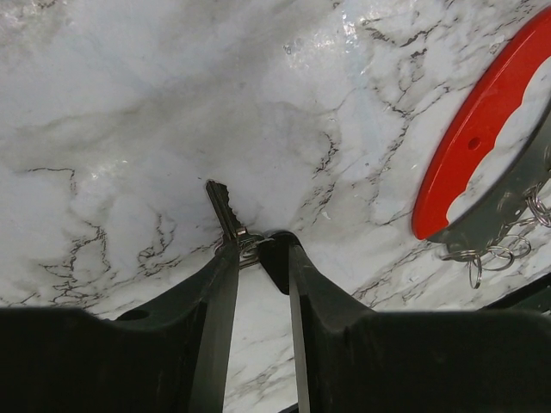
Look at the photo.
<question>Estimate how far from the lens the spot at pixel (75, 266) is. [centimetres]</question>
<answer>14.2 centimetres</answer>
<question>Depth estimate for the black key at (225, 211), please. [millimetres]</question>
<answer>145 millimetres</answer>
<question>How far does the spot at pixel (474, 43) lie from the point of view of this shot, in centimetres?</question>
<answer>13.6 centimetres</answer>
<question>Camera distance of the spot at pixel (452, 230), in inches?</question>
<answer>7.8 inches</answer>
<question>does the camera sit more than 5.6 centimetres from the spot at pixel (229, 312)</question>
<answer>yes</answer>
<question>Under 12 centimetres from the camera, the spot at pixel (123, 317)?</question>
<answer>yes</answer>
